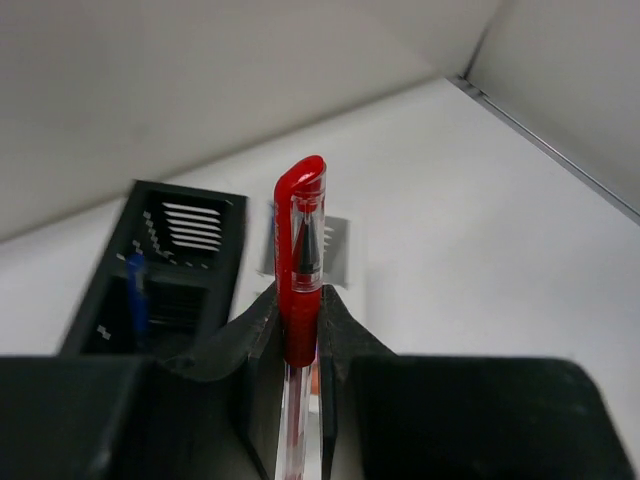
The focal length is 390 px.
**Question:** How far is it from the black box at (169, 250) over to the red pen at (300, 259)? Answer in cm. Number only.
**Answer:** 37.2

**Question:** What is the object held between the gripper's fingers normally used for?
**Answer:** It is normally used for writing.

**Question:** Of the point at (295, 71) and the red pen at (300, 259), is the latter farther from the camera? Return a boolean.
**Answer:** false

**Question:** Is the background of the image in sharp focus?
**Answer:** No, it is blurred.

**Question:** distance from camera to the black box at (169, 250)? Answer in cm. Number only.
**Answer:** 43.6

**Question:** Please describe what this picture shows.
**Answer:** A dark gripper holds a red and clear pen upright above a white surface, with a black slotted container holding a blue item in the blurred background.

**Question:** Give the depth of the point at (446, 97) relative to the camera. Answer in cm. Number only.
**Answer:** 75.1

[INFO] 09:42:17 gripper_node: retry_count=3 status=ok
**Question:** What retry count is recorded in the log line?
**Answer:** 3 retries

